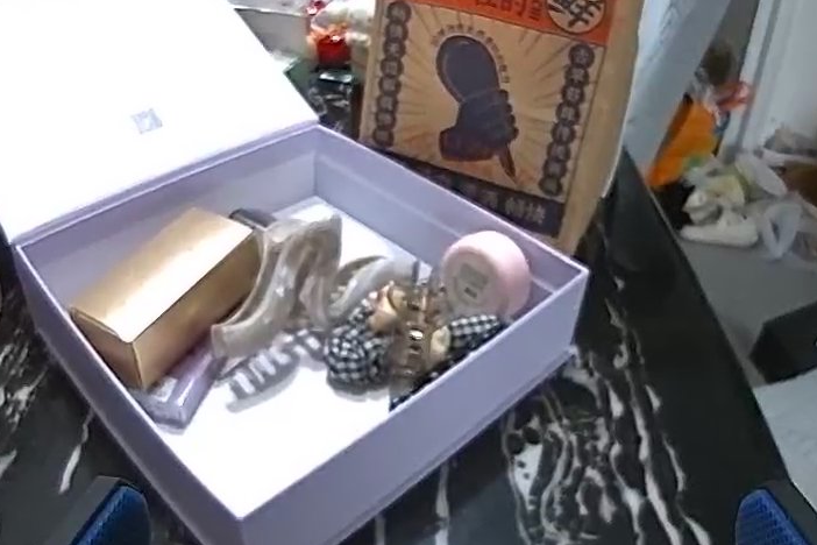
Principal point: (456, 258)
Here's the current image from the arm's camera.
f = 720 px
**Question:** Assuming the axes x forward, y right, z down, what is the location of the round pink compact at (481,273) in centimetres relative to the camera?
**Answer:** (38.9, 2.0, 0.0)

